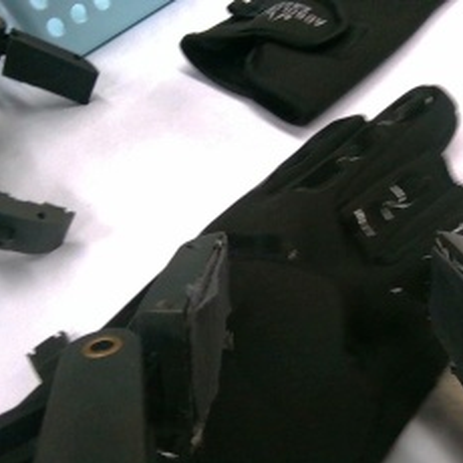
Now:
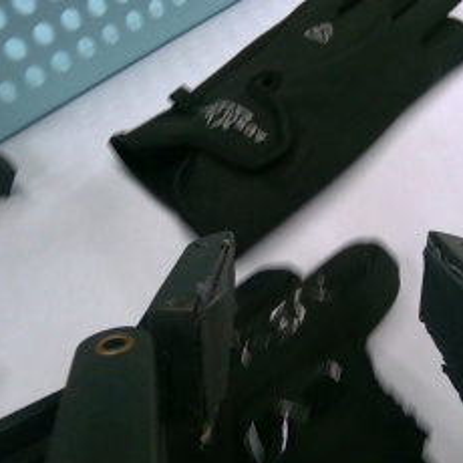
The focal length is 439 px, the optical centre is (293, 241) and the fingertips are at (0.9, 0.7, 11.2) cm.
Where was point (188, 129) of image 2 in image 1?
[253, 25]
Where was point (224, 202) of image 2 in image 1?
[294, 75]
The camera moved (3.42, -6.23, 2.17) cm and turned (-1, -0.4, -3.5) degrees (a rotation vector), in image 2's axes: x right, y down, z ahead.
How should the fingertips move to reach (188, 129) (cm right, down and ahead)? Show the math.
Match in image 1: (253, 25)
Lens distortion: small
Corrected for the turn = (253, 25) rotated by (1, 0.4, 3.5) degrees = (269, 14)
Disparity in y = 14 - 129 = -115 px
Pixels from centre = 14 - 241 = -227 px
Depth = (focal length * move down - pixels from centre * move ahead) / disparity = (439 * (-6.23) - (-227) * 2.17) / (-115) = (-2734.97 - (-492.59)) / (-115) = -2242.38 / (-115) = 19.5 cm
Right of the camera = (x - centre x) * depth / focal length = (188 - 293) * 19.5 / 439 = -4.7 cm
Down from the camera = (y - centre y) * depth / focal length = (129 - 241) * 19.5 / 439 = -5.0 cm
Offset = (right, down, depth) - fingertips = (-4.7, -5.0, 19.5) - (0.9, 0.7, 11.2) = (-5.6, -5.7, 8.3) cm
Between the fingers? no
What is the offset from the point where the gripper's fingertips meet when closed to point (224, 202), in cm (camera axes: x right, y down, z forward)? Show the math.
Match in image 1: (294, 75)
Lens distortion: small
Corrected for the turn = (294, 75) rotated by (1, 0.4, 3.5) degrees = (308, 67)
Disparity in y = 67 - 202 = -135 px
Pixels from centre = 67 - 241 = -174 px
Depth = (focal length * move down - pixels from centre * move ahead) / disparity = (439 * (-6.23) - (-174) * 2.17) / (-135) = (-2734.97 - (-377.58)) / (-135) = -2357.39 / (-135) = 17.5 cm
Right of the camera = (x - centre x) * depth / focal length = (224 - 293) * 17.5 / 439 = -2.8 cm
Down from the camera = (y - centre y) * depth / focal length = (202 - 241) * 17.5 / 439 = -1.6 cm
Offset = (right, down, depth) - fingertips = (-2.8, -1.6, 17.5) - (0.9, 0.7, 11.2) = (-3.7, -2.3, 6.3) cm
Between the fingers? no
